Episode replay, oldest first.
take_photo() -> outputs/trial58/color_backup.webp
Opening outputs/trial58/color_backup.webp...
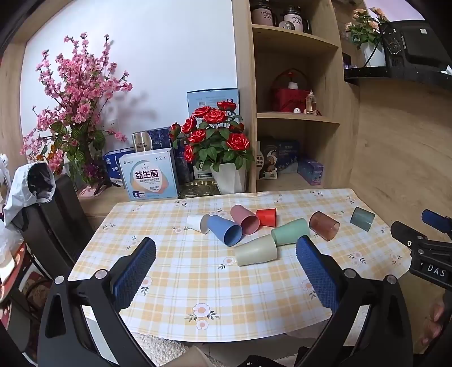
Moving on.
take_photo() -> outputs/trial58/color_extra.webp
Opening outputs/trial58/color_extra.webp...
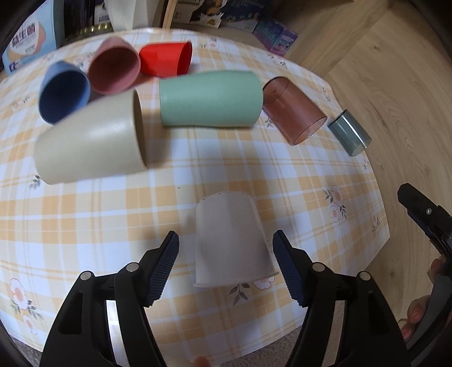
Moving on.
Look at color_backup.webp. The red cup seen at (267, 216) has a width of 6.0cm.
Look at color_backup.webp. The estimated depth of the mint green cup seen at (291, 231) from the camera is 47.2cm.
